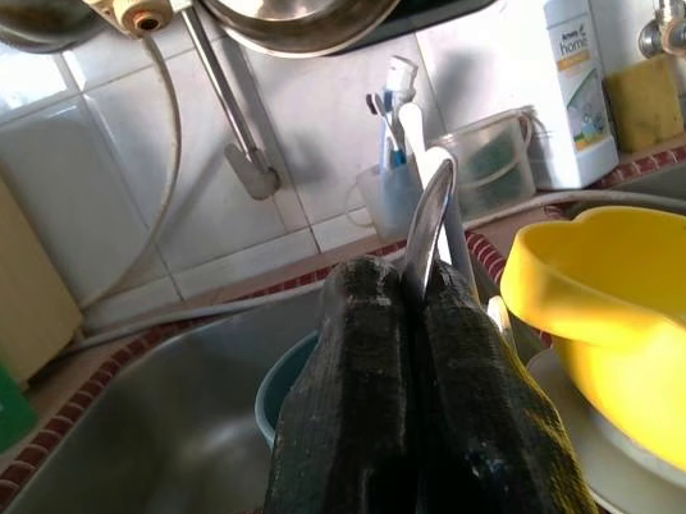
Of the metal utensil seen at [424, 220] and the point at [174, 501], the shallower in depth is the metal utensil seen at [424, 220].
The distance separating the metal utensil seen at [424, 220] and the point at [498, 251] is roughly 0.382 m.
The point at [439, 324] has a depth from the camera of 0.073 m.
